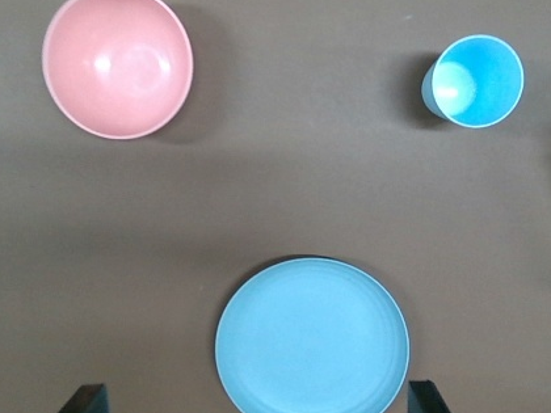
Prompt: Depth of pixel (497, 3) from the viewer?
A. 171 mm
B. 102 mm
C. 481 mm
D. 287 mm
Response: C.

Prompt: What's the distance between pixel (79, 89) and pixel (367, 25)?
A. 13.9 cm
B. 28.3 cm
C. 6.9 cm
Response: B.

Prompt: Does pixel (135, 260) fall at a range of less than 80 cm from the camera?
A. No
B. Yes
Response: B.

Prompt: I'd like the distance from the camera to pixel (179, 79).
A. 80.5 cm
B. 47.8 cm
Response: B.

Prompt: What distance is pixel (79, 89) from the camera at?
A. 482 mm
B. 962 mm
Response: A.

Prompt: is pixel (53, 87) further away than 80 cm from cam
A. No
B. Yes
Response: A.

